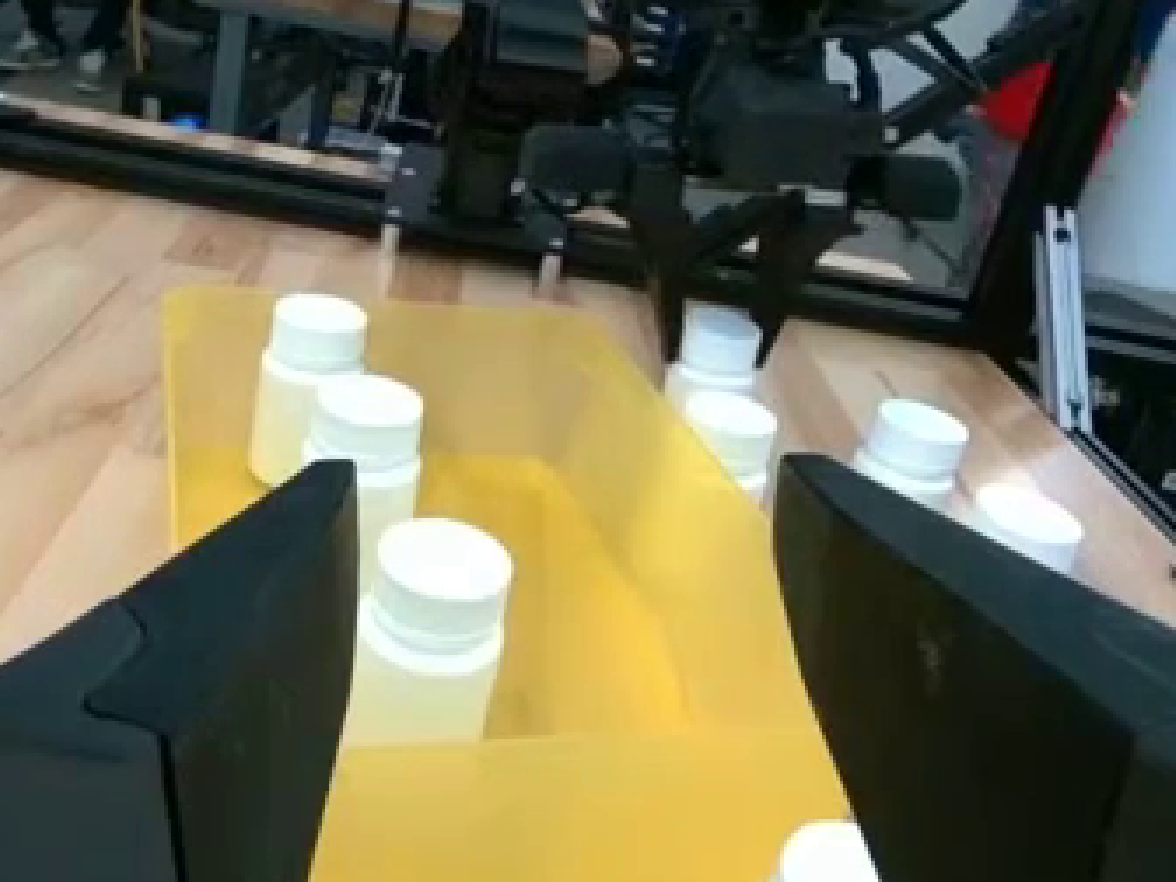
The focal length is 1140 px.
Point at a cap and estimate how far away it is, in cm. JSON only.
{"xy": [316, 337], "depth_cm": 42.4}
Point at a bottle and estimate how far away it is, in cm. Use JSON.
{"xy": [435, 610], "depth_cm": 28.1}
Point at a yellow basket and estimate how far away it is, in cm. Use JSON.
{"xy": [621, 806], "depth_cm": 26.4}
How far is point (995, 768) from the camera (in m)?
0.069
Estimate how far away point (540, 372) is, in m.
0.490
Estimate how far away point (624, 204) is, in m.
0.485
